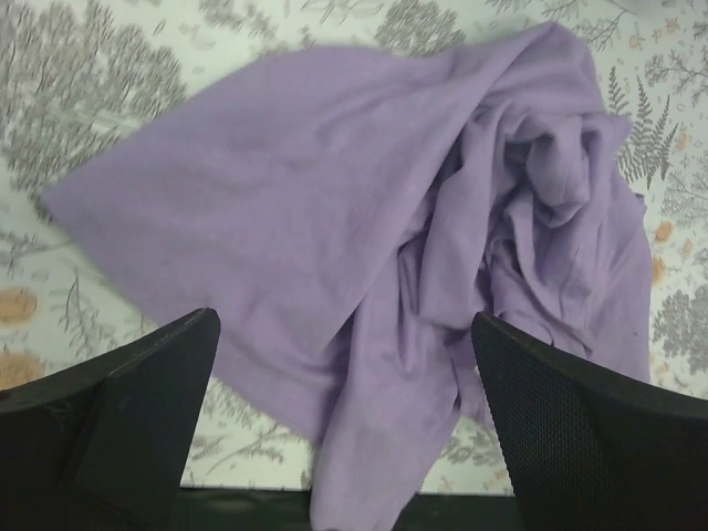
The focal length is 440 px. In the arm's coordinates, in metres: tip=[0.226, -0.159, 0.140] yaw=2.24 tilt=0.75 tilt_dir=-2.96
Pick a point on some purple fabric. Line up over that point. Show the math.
Purple fabric: at (352, 199)
Spot straight below the gripper: (259, 255)
Error right in the image ~ 0.054 m
Error up in the image ~ 0.034 m
Image right, in the arm's axes = (cos(yaw), sin(yaw)) = (cos(2.24), sin(2.24)) = (-0.620, 0.784)
Image up, in the arm's axes = (-sin(yaw), cos(yaw)) = (-0.784, -0.620)
Move = error right * image right + error up * image up = 0.054 * (-0.620, 0.784) + 0.034 * (-0.784, -0.620) = (-0.060, 0.021) m
Target = tip + move = (0.226, -0.159) + (-0.060, 0.021) = (0.166, -0.138) m
Distance to move = sqrt((-0.060)**2 + 0.021**2) = 0.064 m
Lined up before the move (within 0.02 m)? 0.064 >= 0.02, so no
